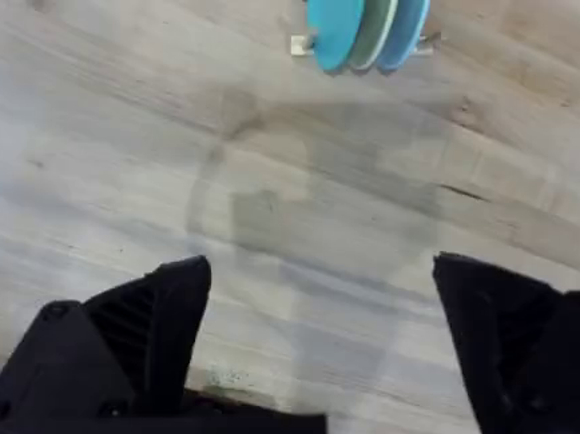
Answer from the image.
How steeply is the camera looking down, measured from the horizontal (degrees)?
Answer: 78
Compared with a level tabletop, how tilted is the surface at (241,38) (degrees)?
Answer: 0
